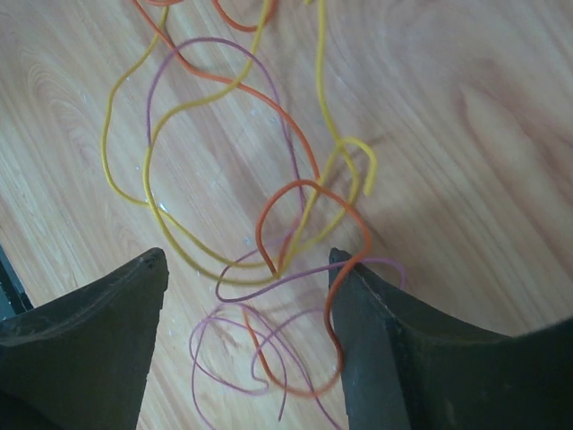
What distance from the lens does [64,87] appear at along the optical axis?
0.216m

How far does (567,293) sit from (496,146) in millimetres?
49

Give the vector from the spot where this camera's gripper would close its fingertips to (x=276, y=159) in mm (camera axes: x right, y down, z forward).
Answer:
(12, -40, 11)

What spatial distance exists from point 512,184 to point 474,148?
1.5cm

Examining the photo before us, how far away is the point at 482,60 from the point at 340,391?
143 mm

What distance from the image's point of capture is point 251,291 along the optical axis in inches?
7.32

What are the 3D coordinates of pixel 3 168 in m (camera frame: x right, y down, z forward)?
(-0.220, -0.036, 0.280)

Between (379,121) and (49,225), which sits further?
(49,225)

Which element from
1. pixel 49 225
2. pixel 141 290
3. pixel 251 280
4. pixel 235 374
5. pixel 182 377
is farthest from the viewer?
pixel 49 225

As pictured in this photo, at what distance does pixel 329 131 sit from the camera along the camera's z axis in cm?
14.5

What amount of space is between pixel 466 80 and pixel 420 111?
0.016 meters

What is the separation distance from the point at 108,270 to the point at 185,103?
132 millimetres

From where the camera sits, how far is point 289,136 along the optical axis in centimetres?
15.3

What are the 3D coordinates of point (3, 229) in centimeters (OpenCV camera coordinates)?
(-24.2, 1.3, 30.9)

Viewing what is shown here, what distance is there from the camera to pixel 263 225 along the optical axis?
172 millimetres

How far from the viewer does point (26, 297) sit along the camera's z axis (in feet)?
1.110

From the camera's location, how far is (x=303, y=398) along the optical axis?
0.187 metres

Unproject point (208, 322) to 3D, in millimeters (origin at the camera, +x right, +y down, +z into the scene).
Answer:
(-43, 59, 208)

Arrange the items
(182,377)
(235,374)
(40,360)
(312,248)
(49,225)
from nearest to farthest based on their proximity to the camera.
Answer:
(40,360) < (312,248) < (235,374) < (182,377) < (49,225)

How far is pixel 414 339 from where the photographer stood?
6.6 centimetres

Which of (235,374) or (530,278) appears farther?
(235,374)

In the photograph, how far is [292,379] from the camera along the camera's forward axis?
18.8cm

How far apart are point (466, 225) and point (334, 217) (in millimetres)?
46

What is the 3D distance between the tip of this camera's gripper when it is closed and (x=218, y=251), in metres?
0.045

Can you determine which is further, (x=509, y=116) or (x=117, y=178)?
(x=117, y=178)

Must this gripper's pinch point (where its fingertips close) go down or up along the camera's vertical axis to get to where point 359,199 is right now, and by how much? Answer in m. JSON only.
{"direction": "up", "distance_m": 0.023}

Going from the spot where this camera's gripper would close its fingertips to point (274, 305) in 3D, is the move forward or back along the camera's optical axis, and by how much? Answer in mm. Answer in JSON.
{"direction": "forward", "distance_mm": 33}
